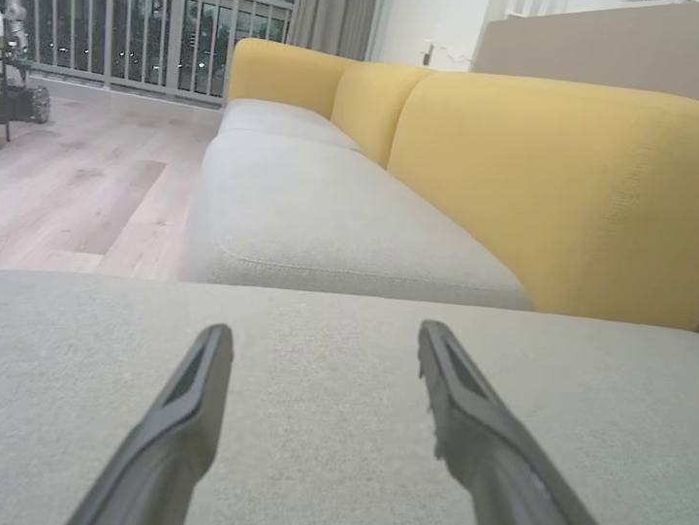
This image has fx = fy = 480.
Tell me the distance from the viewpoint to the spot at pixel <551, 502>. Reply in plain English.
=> 6 cm from the camera.
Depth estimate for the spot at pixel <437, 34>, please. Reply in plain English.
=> About 219 cm.
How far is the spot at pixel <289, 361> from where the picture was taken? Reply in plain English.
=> About 37 cm.
